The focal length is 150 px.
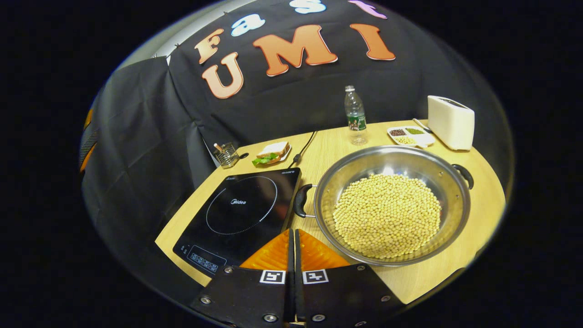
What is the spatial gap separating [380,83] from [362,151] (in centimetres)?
51.9

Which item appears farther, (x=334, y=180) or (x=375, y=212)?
(x=334, y=180)

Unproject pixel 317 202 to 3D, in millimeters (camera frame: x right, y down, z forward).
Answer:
(39, 61, 219)

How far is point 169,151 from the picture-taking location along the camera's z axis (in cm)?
70.6

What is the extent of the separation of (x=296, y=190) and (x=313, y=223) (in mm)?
89

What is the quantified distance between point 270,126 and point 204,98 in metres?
0.498

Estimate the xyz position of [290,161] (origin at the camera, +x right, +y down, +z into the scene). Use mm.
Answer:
(-8, -22, 501)

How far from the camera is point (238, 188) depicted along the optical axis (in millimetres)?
357

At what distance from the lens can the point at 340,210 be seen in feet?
0.824

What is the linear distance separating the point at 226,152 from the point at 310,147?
0.349 meters

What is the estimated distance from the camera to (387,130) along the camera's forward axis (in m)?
0.446

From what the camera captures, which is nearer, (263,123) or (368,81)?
(368,81)

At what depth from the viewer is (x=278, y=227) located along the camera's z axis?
0.228 metres

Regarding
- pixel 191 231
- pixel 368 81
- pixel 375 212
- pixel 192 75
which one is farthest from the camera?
pixel 192 75

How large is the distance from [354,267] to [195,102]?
1.073 metres

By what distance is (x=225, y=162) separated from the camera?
1.907 feet

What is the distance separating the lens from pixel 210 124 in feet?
2.596

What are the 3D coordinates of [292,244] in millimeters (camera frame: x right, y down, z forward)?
(0, 77, 113)

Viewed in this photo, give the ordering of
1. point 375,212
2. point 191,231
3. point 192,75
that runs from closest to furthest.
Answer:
point 375,212 < point 191,231 < point 192,75

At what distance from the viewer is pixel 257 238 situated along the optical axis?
21.7 centimetres

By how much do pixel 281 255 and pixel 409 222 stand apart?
0.223 m

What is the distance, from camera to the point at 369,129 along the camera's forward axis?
53.9cm

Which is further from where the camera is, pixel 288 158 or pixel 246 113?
pixel 246 113
